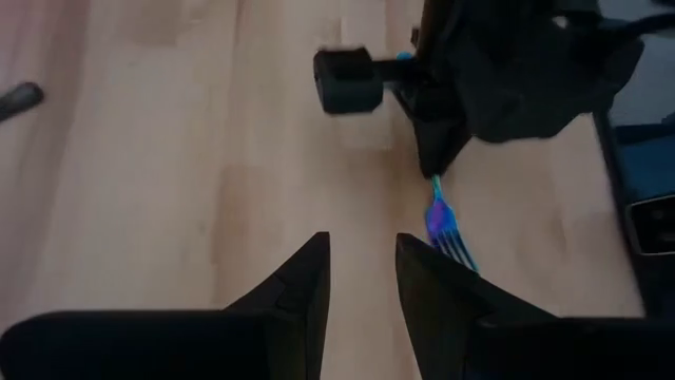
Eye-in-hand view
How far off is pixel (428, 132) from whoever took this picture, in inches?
9.3 in
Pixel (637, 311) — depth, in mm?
272 mm
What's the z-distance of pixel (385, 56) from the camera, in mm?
307 mm
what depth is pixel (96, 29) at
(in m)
0.275 m
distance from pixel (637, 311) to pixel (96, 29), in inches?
19.4 in
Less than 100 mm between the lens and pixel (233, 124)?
no
